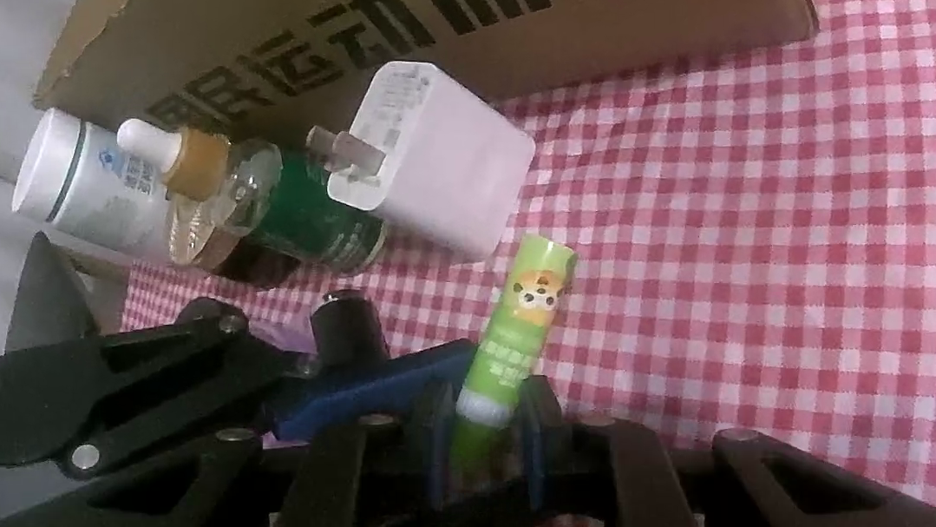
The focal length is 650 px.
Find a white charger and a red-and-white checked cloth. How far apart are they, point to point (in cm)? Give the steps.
White charger: at (427, 155), depth ≈ 16.2 cm
Red-and-white checked cloth: at (899, 245), depth ≈ 11.9 cm
Gap in the image plane ≈ 10.5 cm
Depth gap = 16.2 − 11.9 = 4.3 cm
Distance = √(gap in the image plane² + depth gap²) = √(10.5² + 4.3²) = 11.3 cm
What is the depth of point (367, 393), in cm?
15.0
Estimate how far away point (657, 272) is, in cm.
15.3
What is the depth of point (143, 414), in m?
0.132
